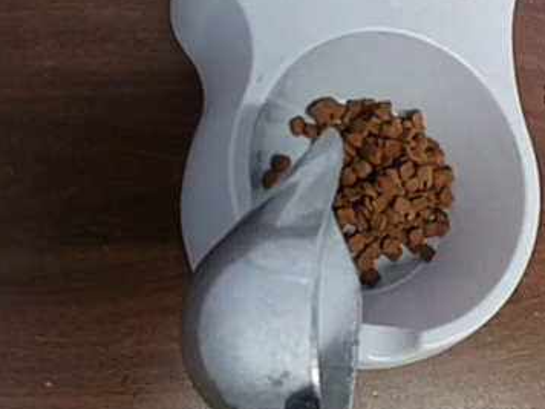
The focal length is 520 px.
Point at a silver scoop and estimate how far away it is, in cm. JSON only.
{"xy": [271, 316], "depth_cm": 9.5}
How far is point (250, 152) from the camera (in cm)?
18.1
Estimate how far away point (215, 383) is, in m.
0.098
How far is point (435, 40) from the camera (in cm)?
21.4
